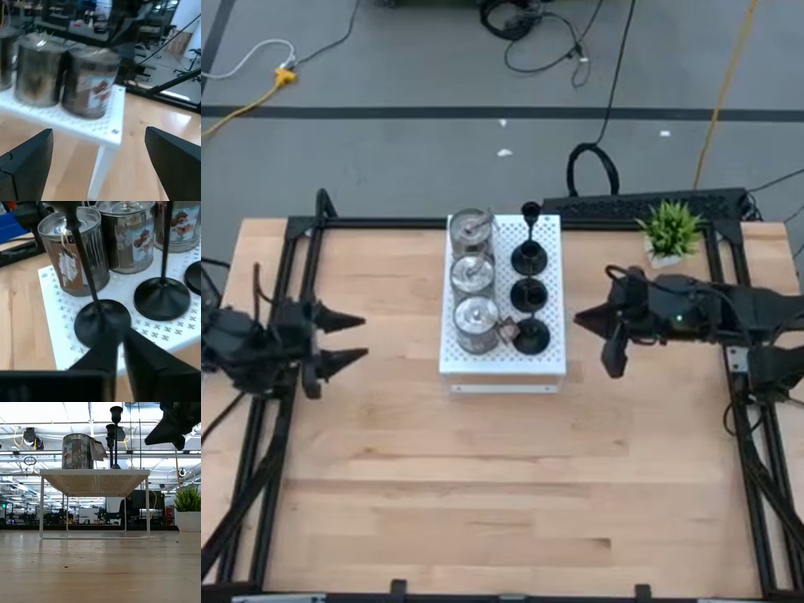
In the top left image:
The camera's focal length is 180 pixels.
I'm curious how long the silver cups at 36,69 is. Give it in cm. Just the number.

10.7

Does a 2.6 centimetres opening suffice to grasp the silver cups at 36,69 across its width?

Nope.

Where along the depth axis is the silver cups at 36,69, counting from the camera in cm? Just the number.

24.2

